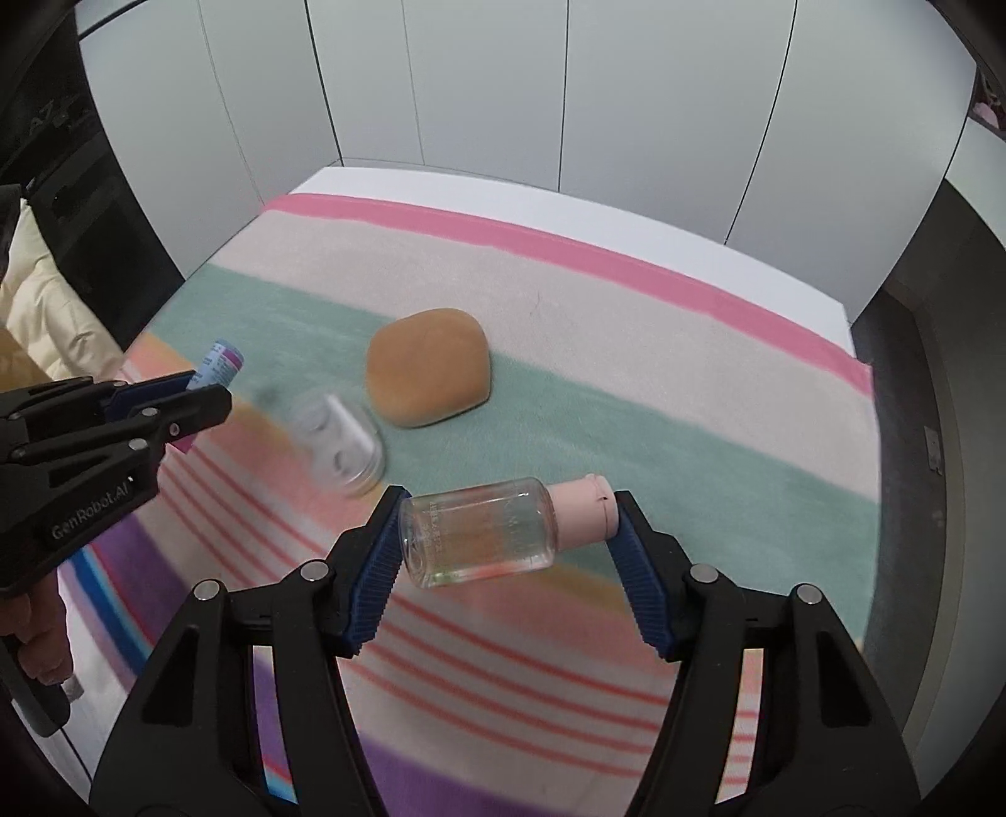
If the robot grabbed the tan rounded sponge at <427, 361> when it meant to grab the pink cap at <585, 506>, did it err to the right or left?

left

Someone told to hand over the left one of the tan rounded sponge at <427, 361> and the pink cap at <585, 506>, as seen in this photo, gives the tan rounded sponge at <427, 361>. Was that wrong?

no

With two side-by-side cameras at this spot, which would have the smaller pixel offset between views: the tan rounded sponge at <427, 361> or the pink cap at <585, 506>?

the tan rounded sponge

Is the statement that the pink cap at <585, 506> outsizes the tan rounded sponge at <427, 361> in real life untrue?

yes

